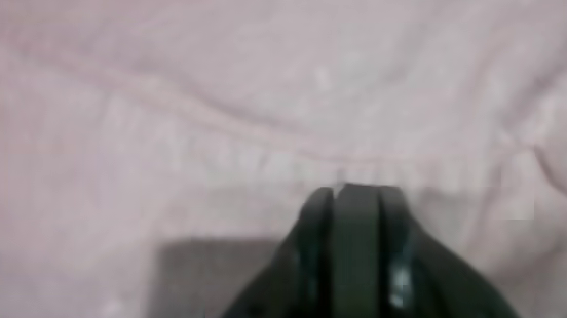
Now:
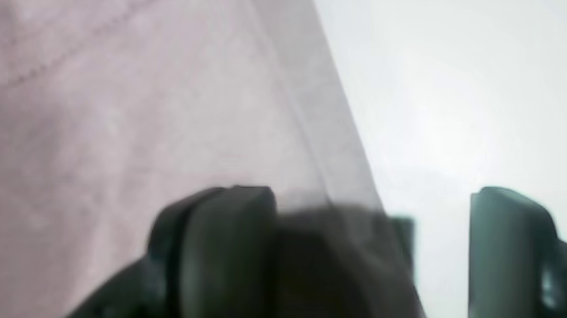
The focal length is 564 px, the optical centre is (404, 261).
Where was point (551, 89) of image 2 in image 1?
out of view
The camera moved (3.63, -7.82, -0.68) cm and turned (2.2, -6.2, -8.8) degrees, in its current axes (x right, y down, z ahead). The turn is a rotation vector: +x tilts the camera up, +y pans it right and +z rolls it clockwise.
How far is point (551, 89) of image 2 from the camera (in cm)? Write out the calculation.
In image 1: out of view, so can't triangulate
Depth ≈ 11.3 cm
